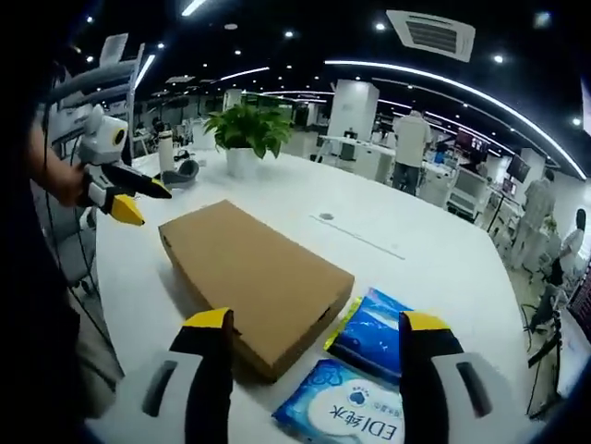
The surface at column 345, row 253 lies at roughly 434 millimeters from the camera.
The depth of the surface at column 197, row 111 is 5283 millimeters.
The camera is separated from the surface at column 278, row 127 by 697 millimeters.
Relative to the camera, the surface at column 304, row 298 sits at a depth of 203 millimeters.
